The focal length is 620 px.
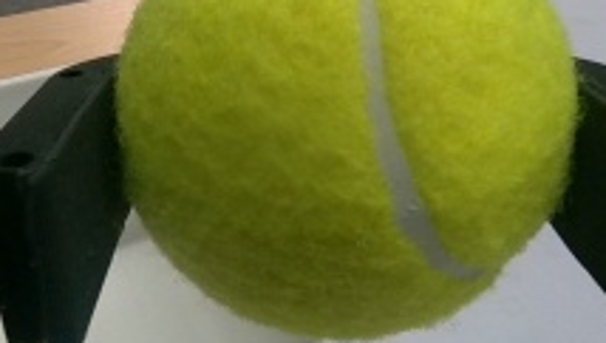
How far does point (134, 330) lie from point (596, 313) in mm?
200

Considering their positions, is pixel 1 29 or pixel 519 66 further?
pixel 1 29

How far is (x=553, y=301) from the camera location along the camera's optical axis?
277 mm

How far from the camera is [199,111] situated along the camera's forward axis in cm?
6.3

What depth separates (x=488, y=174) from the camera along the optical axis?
0.06m

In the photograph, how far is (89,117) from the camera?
8.4cm

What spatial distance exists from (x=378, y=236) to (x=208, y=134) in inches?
0.79

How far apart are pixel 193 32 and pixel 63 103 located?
0.03 meters

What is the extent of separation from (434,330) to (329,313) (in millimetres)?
205

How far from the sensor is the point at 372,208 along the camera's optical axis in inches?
2.40

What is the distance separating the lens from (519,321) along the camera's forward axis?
26.9 cm

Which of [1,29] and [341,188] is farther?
[1,29]

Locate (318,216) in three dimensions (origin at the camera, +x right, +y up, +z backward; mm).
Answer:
(2, -4, -62)

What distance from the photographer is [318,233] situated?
6.2 cm

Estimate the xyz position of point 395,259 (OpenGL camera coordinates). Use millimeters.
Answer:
(9, -9, -64)

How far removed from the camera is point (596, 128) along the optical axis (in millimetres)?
88

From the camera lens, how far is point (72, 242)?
0.251 feet

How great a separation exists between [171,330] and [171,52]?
0.20 meters

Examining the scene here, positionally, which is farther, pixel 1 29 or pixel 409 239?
pixel 1 29

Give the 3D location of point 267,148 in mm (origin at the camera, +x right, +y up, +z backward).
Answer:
(-3, 2, -60)

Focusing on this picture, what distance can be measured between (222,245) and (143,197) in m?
0.01
